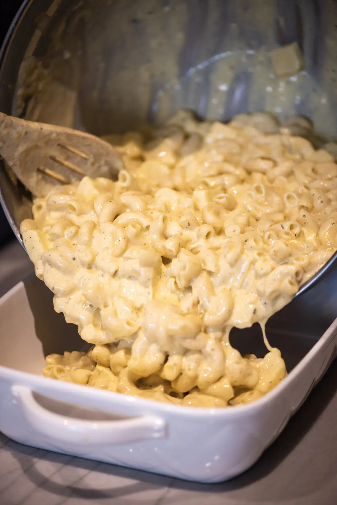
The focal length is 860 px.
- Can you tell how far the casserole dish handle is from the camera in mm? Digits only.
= 654
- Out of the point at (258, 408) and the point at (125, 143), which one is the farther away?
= point at (125, 143)
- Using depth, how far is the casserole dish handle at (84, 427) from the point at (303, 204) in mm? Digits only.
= 324
